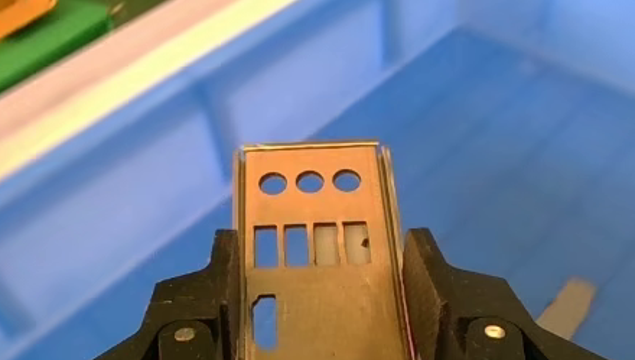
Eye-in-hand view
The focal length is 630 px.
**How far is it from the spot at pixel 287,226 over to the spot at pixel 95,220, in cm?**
13.0 cm

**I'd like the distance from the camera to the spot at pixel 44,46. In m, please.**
1.675 m

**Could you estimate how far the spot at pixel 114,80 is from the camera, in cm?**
36.3 cm

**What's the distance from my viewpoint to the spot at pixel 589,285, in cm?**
26.8 cm

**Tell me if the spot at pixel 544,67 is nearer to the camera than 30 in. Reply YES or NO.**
YES

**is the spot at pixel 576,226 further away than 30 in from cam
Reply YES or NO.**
NO

